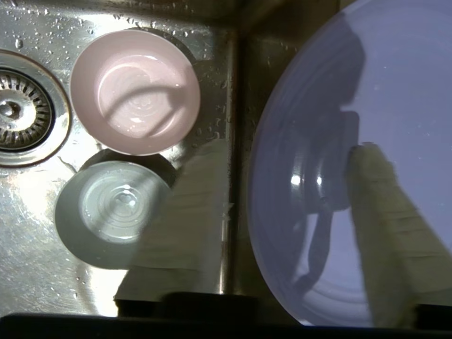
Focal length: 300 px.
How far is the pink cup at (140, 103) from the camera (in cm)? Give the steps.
Physical span ≈ 12.8 cm
Endpoints: (109, 33), (161, 151)
Apparent span = √((161 - 109)² + (151 - 33)²) = 129 px
Distance = focal length · physical span / apparent span = 300 · 12.8 / 129 = 29.8 cm
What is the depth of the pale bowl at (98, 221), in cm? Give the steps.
Physical span ≈ 12.4 cm
Endpoints: (79, 258), (130, 162)
Apparent span = √((130 - 79)² + (258 - 162)²) = 109 px
Distance = focal length · physical span / apparent span = 300 · 12.4 / 109 = 34.1 cm
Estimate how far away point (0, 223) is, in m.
0.34
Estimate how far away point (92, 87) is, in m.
0.32
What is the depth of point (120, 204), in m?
0.35
